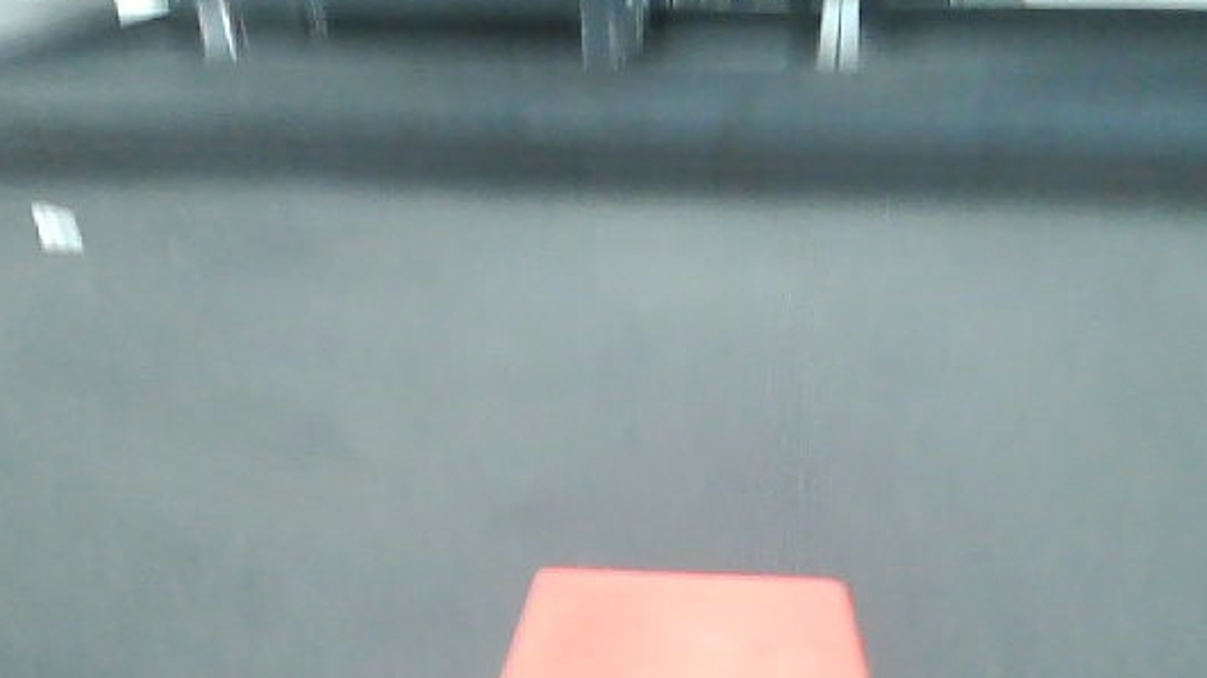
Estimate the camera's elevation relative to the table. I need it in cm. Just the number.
28.9
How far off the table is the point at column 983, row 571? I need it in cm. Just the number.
0.0
